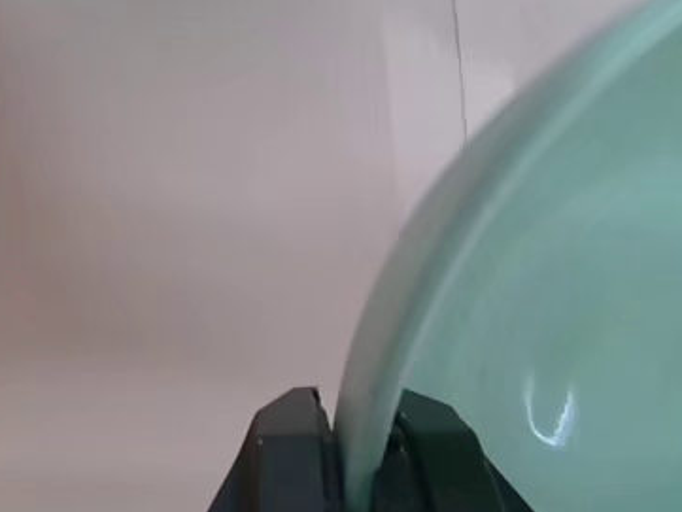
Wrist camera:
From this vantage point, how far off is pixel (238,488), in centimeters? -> About 6.9cm.
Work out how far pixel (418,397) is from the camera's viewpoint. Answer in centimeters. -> About 8.2cm.
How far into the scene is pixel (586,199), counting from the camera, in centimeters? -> About 11.1cm.
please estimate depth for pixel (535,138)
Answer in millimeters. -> About 83mm.
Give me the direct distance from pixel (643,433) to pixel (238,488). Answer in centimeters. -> About 8.1cm.
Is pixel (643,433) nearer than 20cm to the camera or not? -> Yes.
